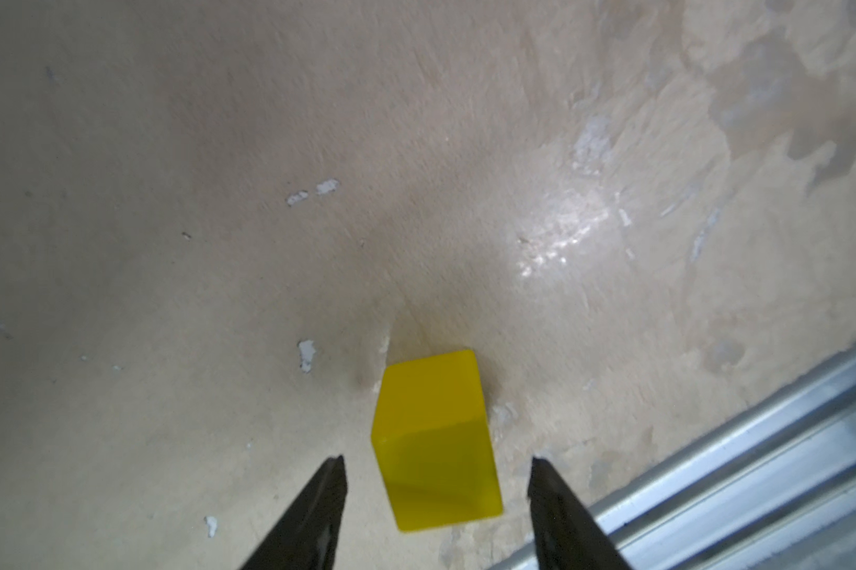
Up or down in image to aim the jaws at the yellow cube = up
depth to the yellow cube = 9 cm
